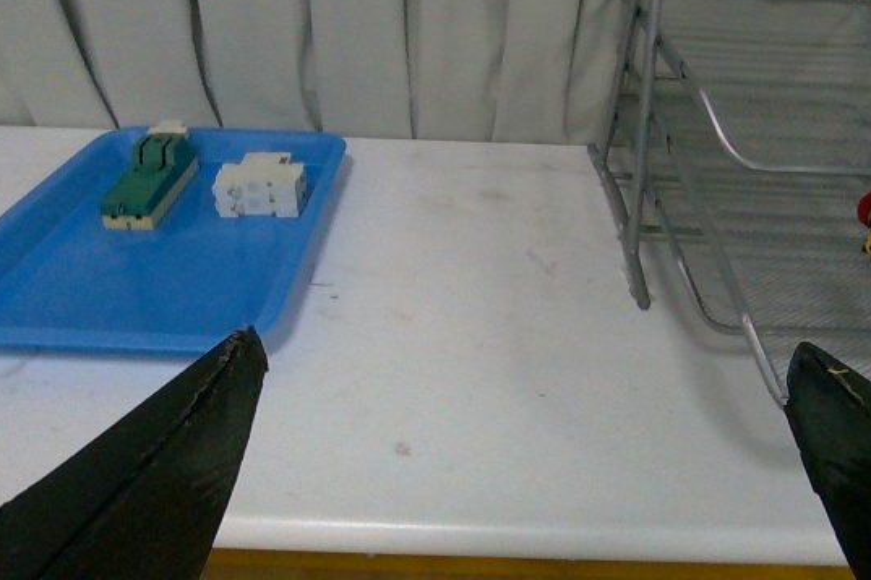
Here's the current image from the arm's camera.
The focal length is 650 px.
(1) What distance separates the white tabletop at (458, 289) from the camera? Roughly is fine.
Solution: About 52 centimetres from the camera.
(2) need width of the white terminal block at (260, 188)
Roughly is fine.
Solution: Maybe 8 centimetres.
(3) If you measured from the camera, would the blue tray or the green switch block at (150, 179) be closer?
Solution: It looks like the blue tray is nearer.
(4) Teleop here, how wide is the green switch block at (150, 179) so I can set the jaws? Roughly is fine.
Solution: Close to 6 centimetres.
